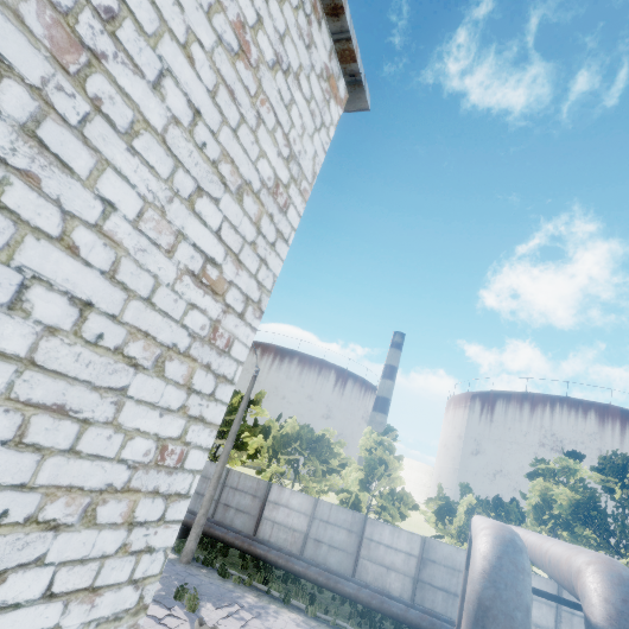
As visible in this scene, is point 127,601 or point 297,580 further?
point 297,580

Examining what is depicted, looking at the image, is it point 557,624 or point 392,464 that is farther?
point 392,464

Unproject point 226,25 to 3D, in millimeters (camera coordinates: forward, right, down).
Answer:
(3795, -831, -2759)

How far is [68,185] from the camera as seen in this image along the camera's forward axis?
2.71m

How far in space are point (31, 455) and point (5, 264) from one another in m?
1.29

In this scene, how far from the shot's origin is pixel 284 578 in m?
17.3

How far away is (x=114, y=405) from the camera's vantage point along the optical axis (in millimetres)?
3205

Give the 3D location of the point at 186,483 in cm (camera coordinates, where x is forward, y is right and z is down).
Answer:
(406, -134, 180)

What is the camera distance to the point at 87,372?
297 cm

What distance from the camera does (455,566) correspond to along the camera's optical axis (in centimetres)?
1669

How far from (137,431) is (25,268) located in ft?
5.29

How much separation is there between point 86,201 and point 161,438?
2.17 m

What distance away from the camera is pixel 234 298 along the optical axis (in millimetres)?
4392

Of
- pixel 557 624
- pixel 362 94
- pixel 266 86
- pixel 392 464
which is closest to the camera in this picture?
pixel 266 86

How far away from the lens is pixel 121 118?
2986 mm

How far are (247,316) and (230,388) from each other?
0.88 m

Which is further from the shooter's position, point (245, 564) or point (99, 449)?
point (245, 564)

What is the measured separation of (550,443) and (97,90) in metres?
84.5

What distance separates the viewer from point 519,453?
70.7 metres

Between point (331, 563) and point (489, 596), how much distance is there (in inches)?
718

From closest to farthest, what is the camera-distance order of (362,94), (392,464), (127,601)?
1. (127,601)
2. (362,94)
3. (392,464)

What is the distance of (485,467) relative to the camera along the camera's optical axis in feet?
244

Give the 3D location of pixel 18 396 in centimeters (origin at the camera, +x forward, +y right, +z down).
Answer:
(258, -191, 54)
